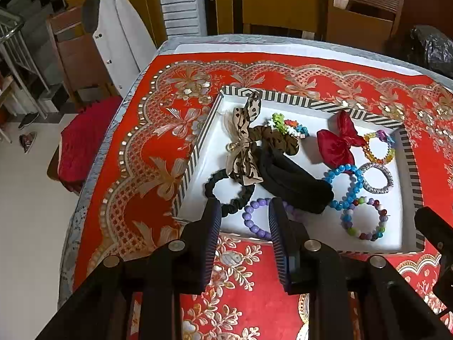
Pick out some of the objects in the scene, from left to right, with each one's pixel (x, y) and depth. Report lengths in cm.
1. white striped tray: [208, 155], 31.4 cm
2. black scrunchie: [235, 205], 26.5 cm
3. multicolored bead bracelet: [249, 210], 26.5 cm
4. black scrunchie: [282, 177], 25.5 cm
5. brown scrunchie: [287, 144], 31.1 cm
6. multicolored bead bracelet: [292, 128], 34.4 cm
7. red bow hair tie: [334, 149], 29.4 cm
8. multicolored bead bracelet: [347, 223], 25.1 cm
9. blue bead bracelet: [355, 187], 27.4 cm
10. multicolored bead bracelet: [381, 134], 33.6 cm

